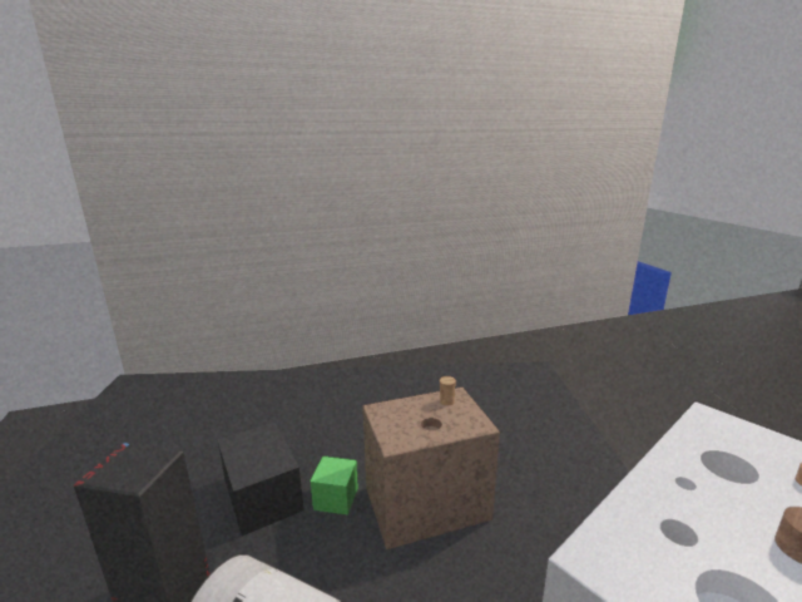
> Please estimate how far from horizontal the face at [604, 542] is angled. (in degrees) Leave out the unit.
0
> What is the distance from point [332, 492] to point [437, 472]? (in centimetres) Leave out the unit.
7
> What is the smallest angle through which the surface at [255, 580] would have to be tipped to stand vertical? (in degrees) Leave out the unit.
73
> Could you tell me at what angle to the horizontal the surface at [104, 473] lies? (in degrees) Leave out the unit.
0
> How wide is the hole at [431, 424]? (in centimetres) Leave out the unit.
1
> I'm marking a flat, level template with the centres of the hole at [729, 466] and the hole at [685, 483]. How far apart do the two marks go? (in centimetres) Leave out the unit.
3
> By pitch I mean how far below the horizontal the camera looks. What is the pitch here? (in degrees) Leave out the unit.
21
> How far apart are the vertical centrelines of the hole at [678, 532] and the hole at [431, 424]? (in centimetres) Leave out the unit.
11
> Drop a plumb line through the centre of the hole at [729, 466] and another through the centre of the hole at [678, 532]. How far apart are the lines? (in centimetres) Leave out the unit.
6
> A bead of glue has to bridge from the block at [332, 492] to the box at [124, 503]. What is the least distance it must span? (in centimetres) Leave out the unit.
6
